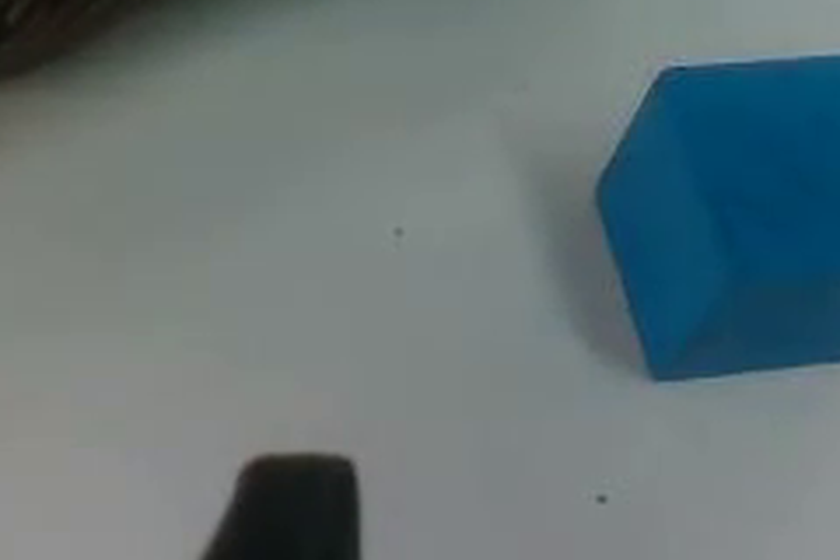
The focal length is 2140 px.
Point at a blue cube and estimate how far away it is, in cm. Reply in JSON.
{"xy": [775, 225], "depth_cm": 42.7}
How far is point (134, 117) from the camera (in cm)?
47.2
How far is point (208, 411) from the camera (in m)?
0.434
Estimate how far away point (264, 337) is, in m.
0.446
